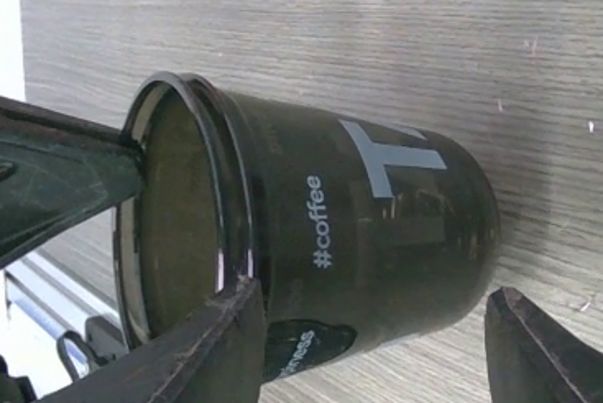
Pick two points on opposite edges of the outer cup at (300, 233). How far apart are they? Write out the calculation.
Real size ≈ 7.0 cm
Opposite edges: (266, 377), (329, 113)
Size in the image = √((329 - 266)² + (377 - 113)²) = 271 px
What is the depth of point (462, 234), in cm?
21.0
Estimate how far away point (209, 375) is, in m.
0.103
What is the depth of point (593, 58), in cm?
21.1
